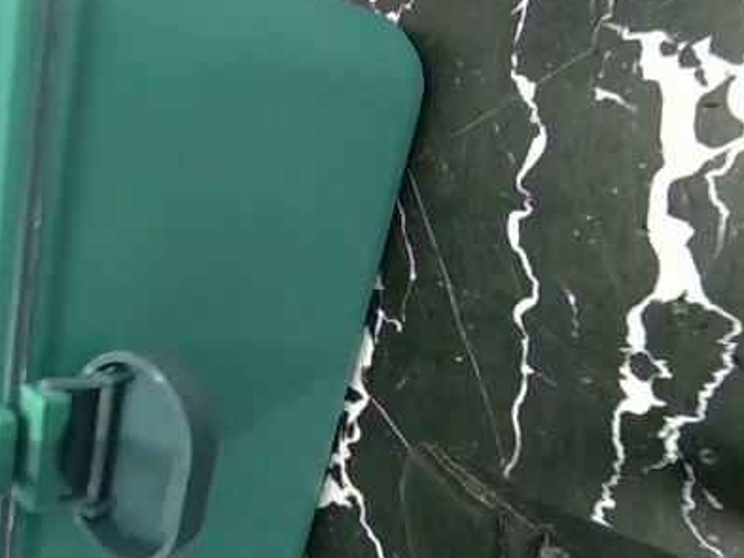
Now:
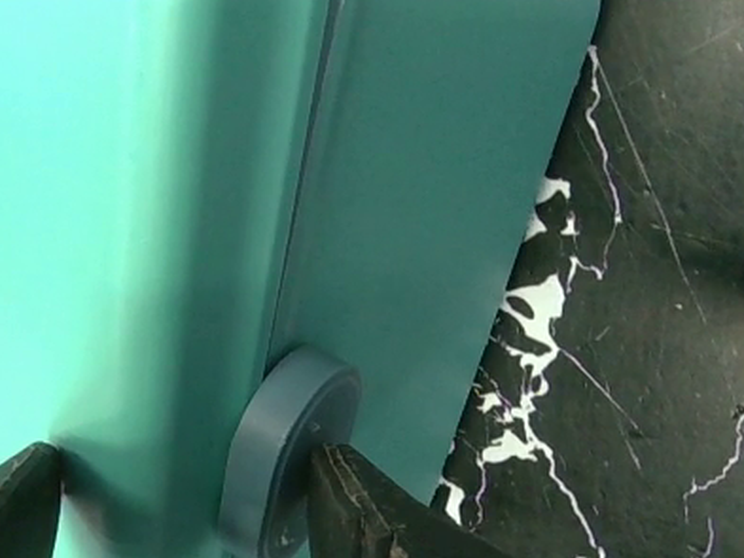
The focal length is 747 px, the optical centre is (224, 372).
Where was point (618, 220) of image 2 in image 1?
[412, 277]
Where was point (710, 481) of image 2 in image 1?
hidden
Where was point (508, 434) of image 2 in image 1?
[329, 479]
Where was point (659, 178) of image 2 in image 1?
[442, 240]
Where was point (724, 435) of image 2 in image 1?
hidden
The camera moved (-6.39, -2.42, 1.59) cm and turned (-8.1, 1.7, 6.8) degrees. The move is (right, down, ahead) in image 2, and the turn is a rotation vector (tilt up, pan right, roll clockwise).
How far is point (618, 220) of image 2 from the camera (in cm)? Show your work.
In image 1: (412, 277)
Lens distortion: small
With the camera's turn undone = (412, 277) rotated by (8.1, -1.7, -6.8) degrees = (375, 147)
Disparity in x = 375 − 618 = -243 px
Pixels from centre = 375 − 224 = 151 px
Depth = (focal length × move right − pixels from centre × move ahead) / disparity = (747 × (-6.39) − 151 × 1.59) / (-243) = (-4773.33 − 240.09) / (-243) = -5013.42 / (-243) = 20.6 cm
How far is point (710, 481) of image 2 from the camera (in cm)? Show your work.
In image 1: hidden, so can't triangulate
Depth ≈ 20.8 cm
